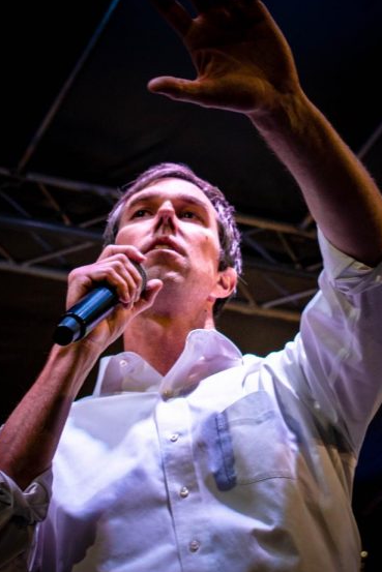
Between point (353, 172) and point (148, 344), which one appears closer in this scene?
point (353, 172)

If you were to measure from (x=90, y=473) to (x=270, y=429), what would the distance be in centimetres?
37

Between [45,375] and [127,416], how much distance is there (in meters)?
0.23

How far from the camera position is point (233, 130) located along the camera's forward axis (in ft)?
14.4

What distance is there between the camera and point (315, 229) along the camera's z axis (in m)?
4.77

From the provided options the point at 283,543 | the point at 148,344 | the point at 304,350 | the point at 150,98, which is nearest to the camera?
the point at 283,543

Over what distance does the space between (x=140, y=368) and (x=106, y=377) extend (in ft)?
0.29

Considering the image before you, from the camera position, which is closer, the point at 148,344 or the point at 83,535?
the point at 83,535

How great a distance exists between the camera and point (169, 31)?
399 centimetres

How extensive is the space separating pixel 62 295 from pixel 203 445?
12.0ft

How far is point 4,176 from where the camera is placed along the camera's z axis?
15.1 feet

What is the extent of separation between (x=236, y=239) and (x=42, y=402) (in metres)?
1.20

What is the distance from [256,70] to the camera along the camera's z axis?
1436 mm

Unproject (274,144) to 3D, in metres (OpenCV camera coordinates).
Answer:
(0.15, -0.26, 1.44)

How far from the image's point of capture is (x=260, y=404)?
5.15 ft

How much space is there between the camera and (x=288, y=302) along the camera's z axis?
5.24m

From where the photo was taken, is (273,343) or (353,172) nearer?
(353,172)

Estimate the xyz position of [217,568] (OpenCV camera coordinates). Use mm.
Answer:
(45, 477, 1295)

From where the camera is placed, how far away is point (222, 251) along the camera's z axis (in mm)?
2349

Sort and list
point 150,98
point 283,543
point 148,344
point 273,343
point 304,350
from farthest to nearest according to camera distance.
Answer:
point 273,343 > point 150,98 > point 148,344 > point 304,350 > point 283,543

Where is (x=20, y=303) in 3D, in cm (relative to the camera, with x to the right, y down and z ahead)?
(-112, 12, 512)

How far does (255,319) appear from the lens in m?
5.39

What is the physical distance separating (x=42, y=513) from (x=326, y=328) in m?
0.65
